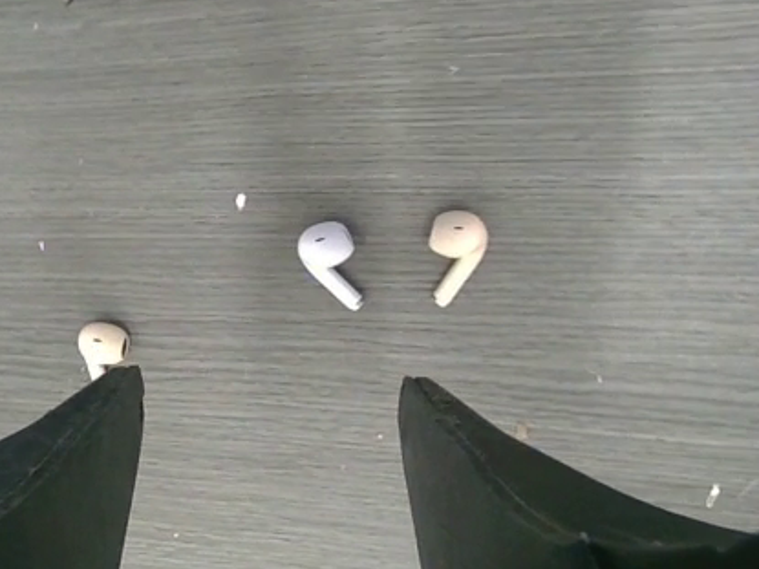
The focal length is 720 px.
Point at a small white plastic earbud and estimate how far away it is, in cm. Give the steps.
Pixel: (458, 236)
Edges: (458, 211), (458, 291)
Size in pixels = 291 − 211 = 80 px
Physical size ≈ 2.6 cm
Depth = focal length × physical size ÷ size in pixels = 720 × 2.6 ÷ 80 = 23.4 cm
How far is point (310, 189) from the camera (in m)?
0.240
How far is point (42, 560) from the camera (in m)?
0.089
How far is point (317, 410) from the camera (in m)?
0.256
